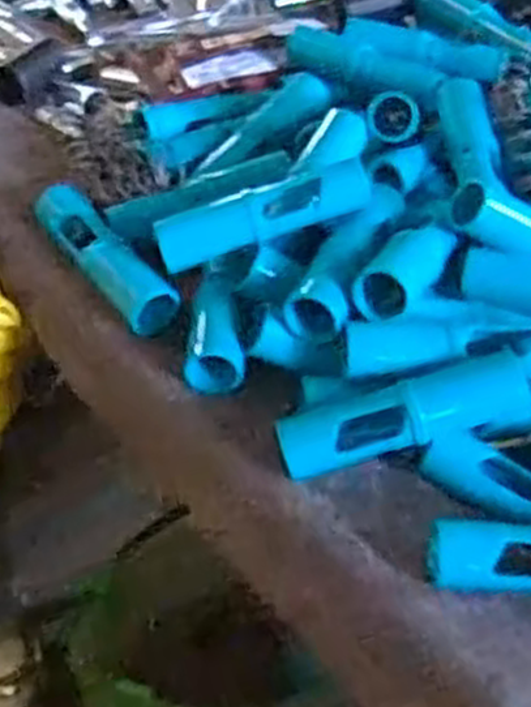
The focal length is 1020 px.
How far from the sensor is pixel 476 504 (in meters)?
0.507

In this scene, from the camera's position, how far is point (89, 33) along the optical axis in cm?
82.9

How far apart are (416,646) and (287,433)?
4.31 inches

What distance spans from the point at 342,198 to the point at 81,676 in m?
0.463

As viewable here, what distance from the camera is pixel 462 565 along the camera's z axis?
46.9 centimetres

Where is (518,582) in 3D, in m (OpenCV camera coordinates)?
(0.111, 0.099, 0.464)

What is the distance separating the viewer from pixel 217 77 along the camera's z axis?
0.734 m

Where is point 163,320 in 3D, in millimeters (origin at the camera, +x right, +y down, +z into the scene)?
(-57, -19, 570)

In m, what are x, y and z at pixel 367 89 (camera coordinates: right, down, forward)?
(0.073, -0.189, 0.716)

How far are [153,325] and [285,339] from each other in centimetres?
7.9

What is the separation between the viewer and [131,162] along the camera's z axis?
0.645 metres

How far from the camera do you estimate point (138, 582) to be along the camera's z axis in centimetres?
81.8

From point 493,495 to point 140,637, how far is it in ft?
1.324

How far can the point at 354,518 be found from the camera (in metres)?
0.503

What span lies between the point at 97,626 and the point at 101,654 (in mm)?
21

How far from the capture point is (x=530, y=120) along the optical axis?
0.636 m

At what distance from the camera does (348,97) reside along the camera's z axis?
721 millimetres

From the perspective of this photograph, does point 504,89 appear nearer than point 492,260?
No

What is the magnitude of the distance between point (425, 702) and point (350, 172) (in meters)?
0.267
